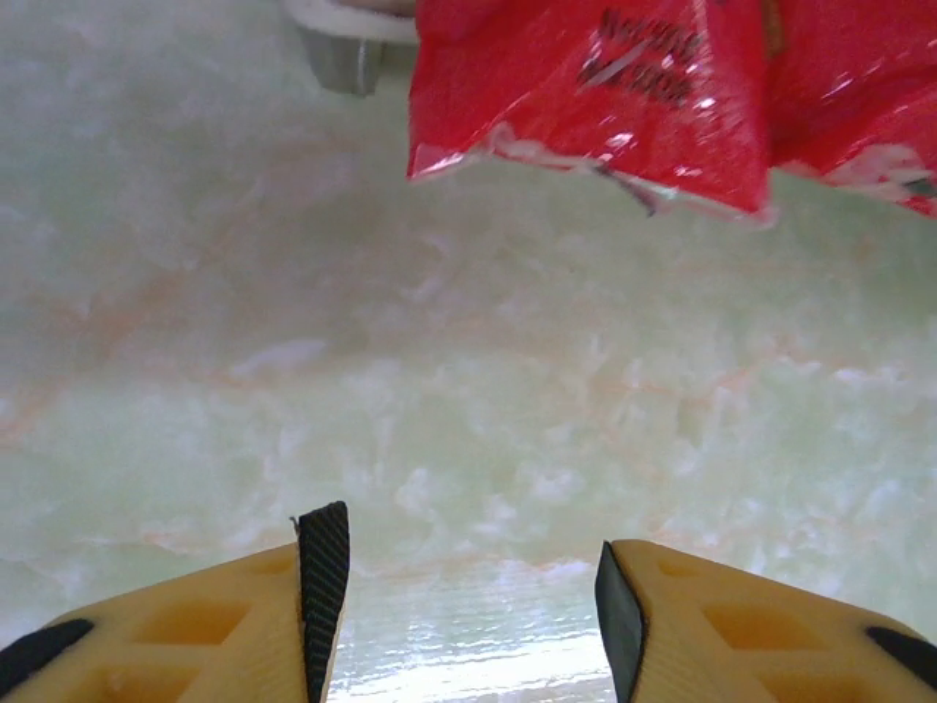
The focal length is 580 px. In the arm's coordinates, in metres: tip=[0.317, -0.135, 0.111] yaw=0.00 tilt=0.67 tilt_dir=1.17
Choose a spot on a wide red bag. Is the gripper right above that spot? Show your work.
Wide red bag: at (636, 91)
Where the gripper would land: (386, 468)
Error right in the image: about 0.032 m
Error up in the image: about 0.083 m
Image right, in the arm's axes = (cos(yaw), sin(yaw)) = (cos(0.00), sin(0.00)) = (1.000, 0.000)
Image up, in the arm's axes = (-sin(yaw), cos(yaw)) = (0.000, 1.000)
Move = error right * image right + error up * image up = 0.032 * (1.000, 0.000) + 0.083 * (0.000, 1.000) = (0.032, 0.083) m
New position = tip + move = (0.317, -0.135) + (0.032, 0.083) = (0.349, -0.052) m
Length of the move = sqrt(0.032^2 + 0.083^2) = 0.089 m
Lined up (within 0.02 m)? 0.089 >= 0.02, so no
